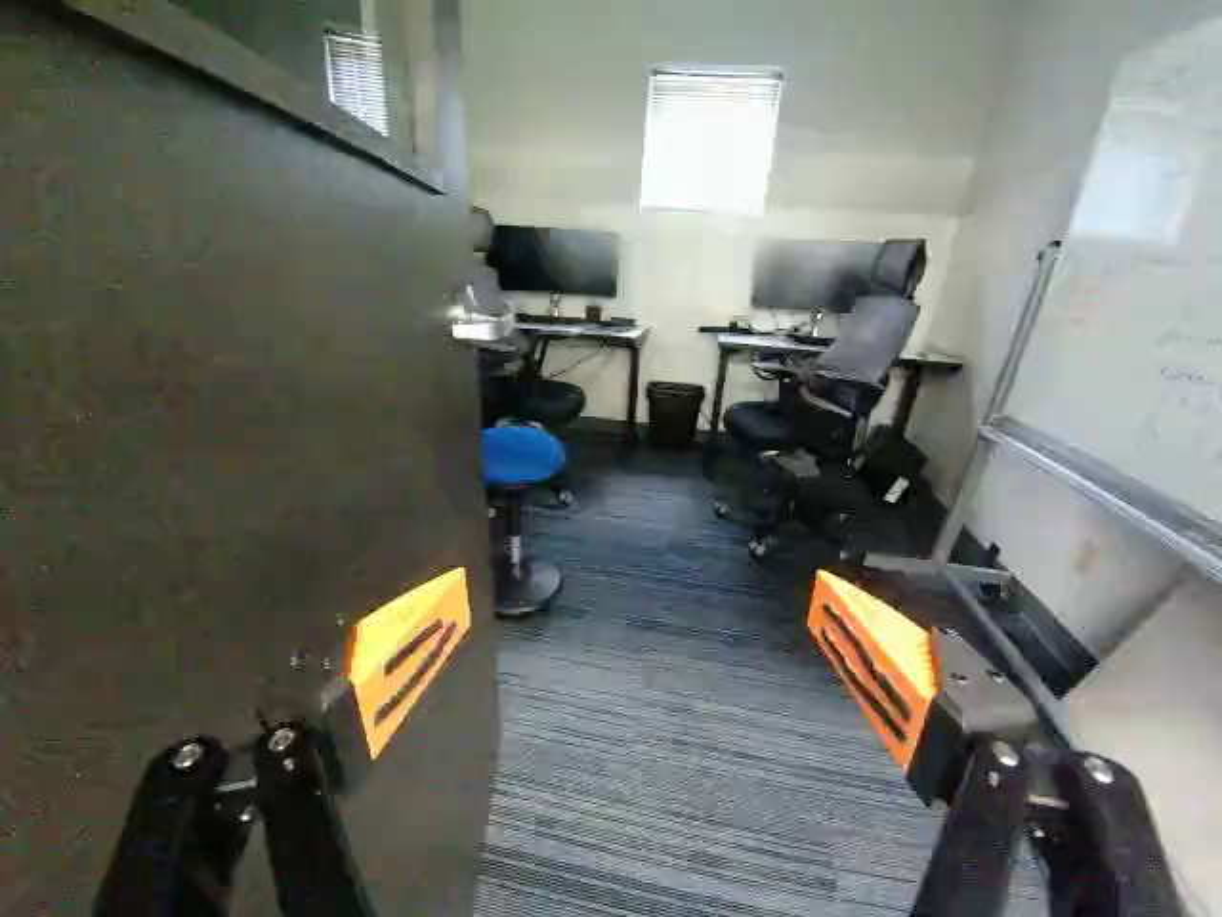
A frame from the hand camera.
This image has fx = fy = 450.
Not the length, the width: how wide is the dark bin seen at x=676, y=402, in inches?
roughly 12.1 in
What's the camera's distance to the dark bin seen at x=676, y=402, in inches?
roughly 113.9 in
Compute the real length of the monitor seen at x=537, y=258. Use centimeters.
roughly 82.1 cm
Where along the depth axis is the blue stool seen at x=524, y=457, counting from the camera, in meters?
roughly 1.325 m
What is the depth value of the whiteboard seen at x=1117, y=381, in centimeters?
roughly 108.0 cm
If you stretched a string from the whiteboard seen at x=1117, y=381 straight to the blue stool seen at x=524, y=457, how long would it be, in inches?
roughly 60.3 in
